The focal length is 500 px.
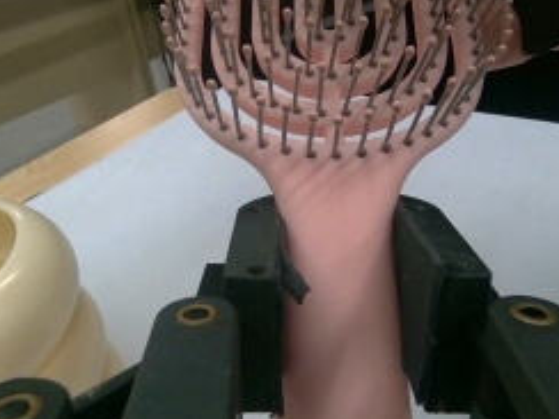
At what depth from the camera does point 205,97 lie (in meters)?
0.098

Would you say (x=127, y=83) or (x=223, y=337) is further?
(x=127, y=83)

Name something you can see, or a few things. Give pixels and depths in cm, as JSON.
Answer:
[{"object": "handle", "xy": [337, 335], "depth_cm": 9.3}]

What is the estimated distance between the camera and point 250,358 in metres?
0.080

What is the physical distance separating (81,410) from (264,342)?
28 millimetres

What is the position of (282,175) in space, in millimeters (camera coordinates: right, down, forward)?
(1, -7, 99)

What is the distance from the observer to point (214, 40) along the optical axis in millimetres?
98

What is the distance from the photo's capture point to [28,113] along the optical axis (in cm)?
151.7

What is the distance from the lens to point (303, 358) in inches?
3.70

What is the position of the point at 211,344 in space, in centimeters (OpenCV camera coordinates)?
(-0.9, 1.8, 6.6)

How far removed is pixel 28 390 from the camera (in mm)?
61

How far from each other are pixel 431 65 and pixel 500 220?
0.237 m

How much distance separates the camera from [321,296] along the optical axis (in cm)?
9.5

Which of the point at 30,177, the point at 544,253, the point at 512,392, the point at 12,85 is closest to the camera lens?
the point at 512,392

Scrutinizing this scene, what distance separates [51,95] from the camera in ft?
5.132

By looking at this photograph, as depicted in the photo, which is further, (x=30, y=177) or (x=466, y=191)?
(x=30, y=177)

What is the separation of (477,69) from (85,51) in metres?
1.735

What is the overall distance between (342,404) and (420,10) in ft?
0.252
